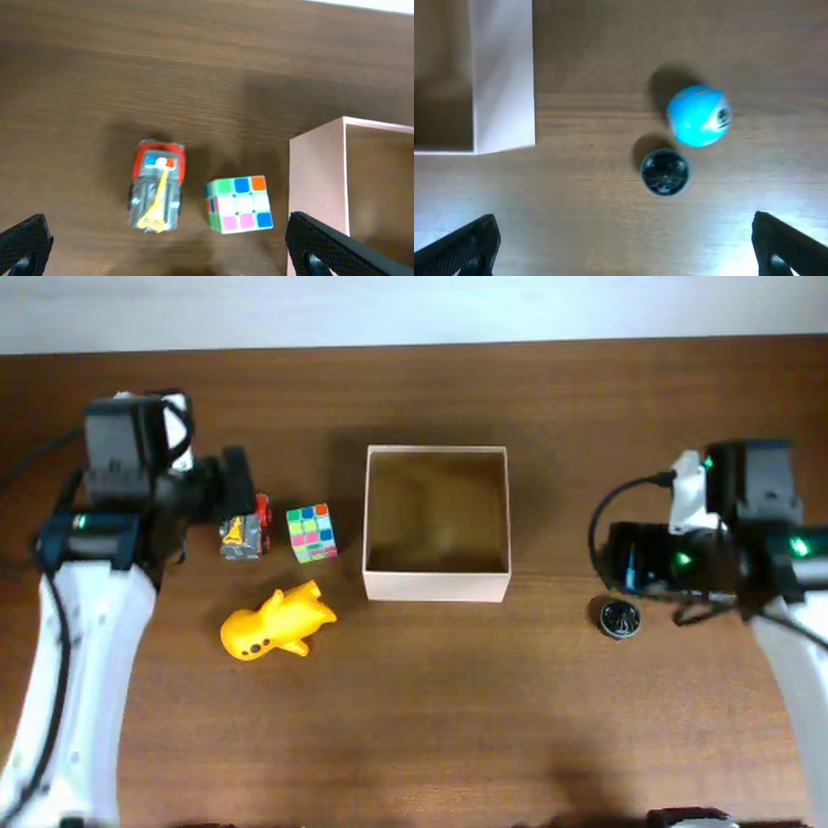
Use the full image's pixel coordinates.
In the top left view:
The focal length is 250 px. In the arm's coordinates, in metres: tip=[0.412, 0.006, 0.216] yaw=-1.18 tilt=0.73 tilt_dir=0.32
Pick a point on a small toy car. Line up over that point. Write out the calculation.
Small toy car: pixel (157, 186)
Where the gripper would land: (160, 216)
Offset right in the picture: about -0.003 m
Offset up in the picture: about 0.028 m
Picture right, in the arm's axes = (cos(yaw), sin(yaw)) = (cos(-1.18), sin(-1.18)) = (0.381, -0.925)
Picture up, in the arm's axes = (-sin(yaw), cos(yaw)) = (0.925, 0.381)
Move = offset right * picture right + offset up * picture up = -0.003 * (0.381, -0.925) + 0.028 * (0.925, 0.381) = (0.025, 0.013) m
Target = tip + move = (0.412, 0.006) + (0.025, 0.013) = (0.437, 0.019) m
Distance to move = sqrt(0.025^2 + 0.013^2) = 0.028 m
Lined up before moving (within 0.02 m)? 0.028 >= 0.02, so no
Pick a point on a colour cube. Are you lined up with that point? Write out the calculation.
Colour cube: pixel (238, 203)
Where the gripper would land: (160, 216)
Offset right in the picture: about 0.083 m
Offset up in the picture: about 0.013 m
Picture right, in the arm's axes = (cos(yaw), sin(yaw)) = (cos(-1.18), sin(-1.18)) = (0.381, -0.925)
Picture up, in the arm's axes = (-sin(yaw), cos(yaw)) = (0.925, 0.381)
Move = offset right * picture right + offset up * picture up = 0.083 * (0.381, -0.925) + 0.013 * (0.925, 0.381) = (0.044, -0.072) m
Target = tip + move = (0.412, 0.006) + (0.044, -0.072) = (0.456, -0.066) m
Distance to move = sqrt(0.044^2 + (-0.072)^2) = 0.084 m
Lined up (within 0.02 m)? 0.084 >= 0.02, so no
